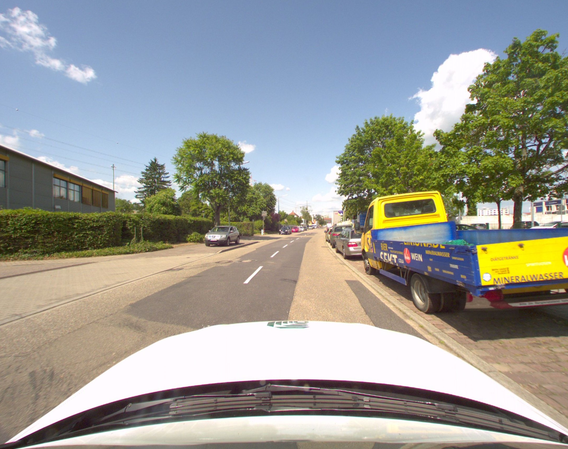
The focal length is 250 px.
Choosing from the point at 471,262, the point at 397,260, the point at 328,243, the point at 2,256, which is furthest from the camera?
the point at 328,243

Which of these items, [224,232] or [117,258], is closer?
[117,258]

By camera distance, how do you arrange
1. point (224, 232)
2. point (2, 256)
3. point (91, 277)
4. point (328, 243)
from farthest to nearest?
point (328, 243)
point (224, 232)
point (2, 256)
point (91, 277)

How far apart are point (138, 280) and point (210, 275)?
2.25 metres

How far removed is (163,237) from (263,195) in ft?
119

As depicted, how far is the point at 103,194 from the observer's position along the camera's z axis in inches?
1413

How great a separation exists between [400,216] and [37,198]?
28838 millimetres

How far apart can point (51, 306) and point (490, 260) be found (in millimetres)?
7831

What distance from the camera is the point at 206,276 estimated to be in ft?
26.6

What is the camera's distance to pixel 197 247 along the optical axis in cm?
1900

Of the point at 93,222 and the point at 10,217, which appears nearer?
the point at 10,217

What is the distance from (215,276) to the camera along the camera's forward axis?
8039mm

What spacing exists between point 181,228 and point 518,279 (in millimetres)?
23055

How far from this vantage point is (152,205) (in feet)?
158

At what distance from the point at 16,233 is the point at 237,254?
10513 mm

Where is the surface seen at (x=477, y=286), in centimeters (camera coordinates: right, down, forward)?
(223, 71, 294)

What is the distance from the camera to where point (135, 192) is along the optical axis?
65.6 metres

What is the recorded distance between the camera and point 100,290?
675cm

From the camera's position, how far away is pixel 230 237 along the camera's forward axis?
19713 mm

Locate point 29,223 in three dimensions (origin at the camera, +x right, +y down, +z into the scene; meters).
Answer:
(-12.26, -0.05, 12.31)

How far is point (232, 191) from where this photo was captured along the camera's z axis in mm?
28602

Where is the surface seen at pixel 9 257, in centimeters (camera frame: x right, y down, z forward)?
(-1296, 154, 1204)

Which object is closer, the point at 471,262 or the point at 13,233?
the point at 471,262
